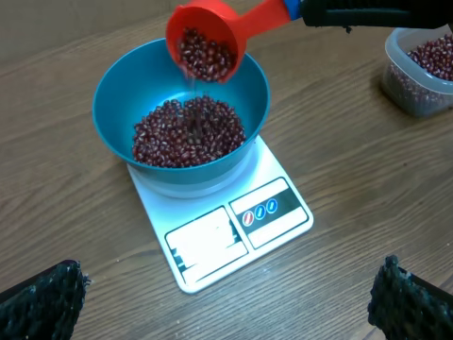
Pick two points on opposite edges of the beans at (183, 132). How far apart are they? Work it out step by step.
Real span: about 11.9 cm
Edge pixels: (133, 139), (242, 125)
Span in pixels = sqrt((242 - 133)^2 + (139 - 125)^2) = 110 px
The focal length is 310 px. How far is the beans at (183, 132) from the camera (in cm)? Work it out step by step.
Depth = focal length * real span / span in pixels = 310 * 11.9 / 110 = 33.5 cm
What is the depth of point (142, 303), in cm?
29.5
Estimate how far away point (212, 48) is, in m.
0.245
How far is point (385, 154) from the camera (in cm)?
37.6
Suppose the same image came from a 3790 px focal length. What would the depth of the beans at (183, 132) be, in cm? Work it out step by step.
Depth = focal length * real span / span in pixels = 3790 * 11.9 / 110 = 410.0 cm
